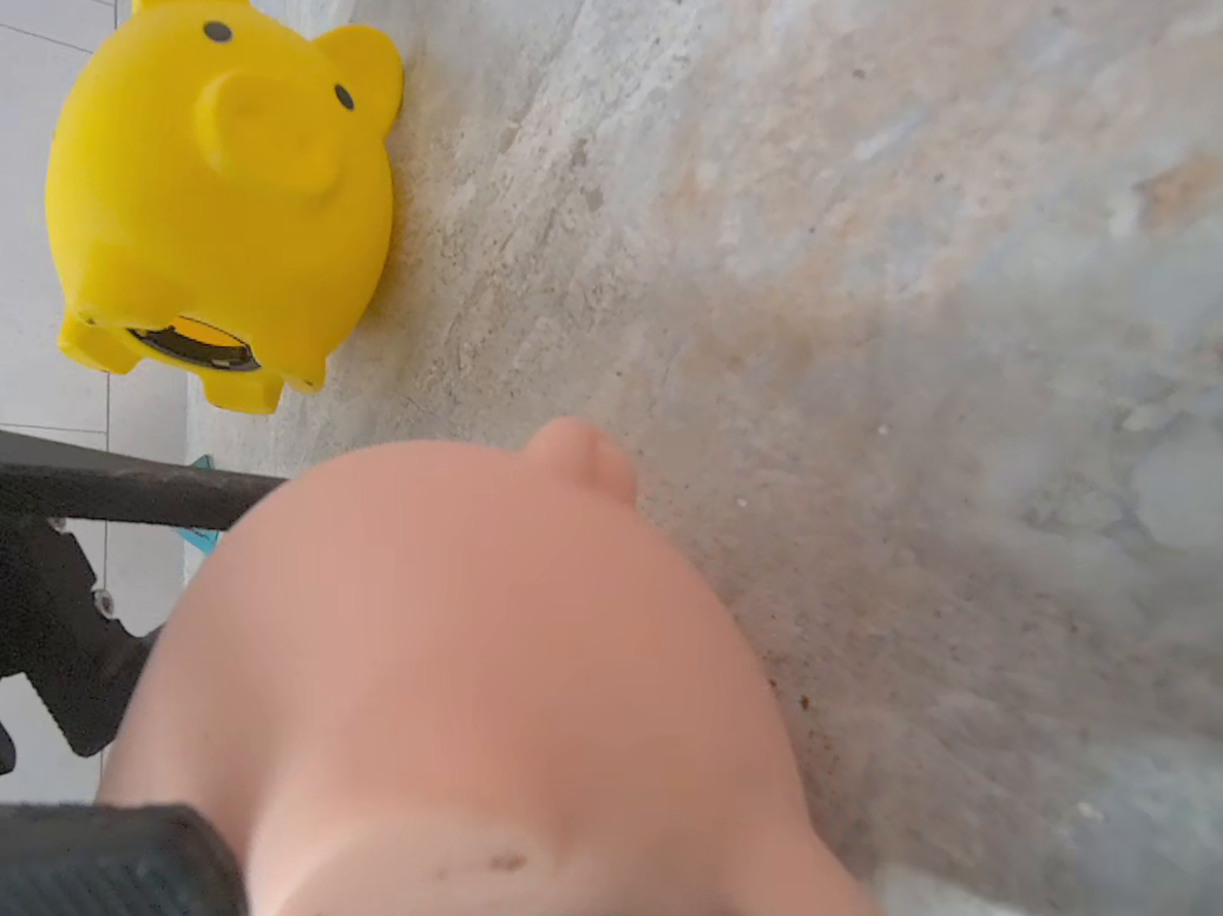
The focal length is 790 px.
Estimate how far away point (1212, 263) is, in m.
0.089
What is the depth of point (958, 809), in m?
0.111
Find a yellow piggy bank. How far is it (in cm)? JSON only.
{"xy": [221, 162], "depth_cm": 21.7}
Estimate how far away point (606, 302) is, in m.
0.179
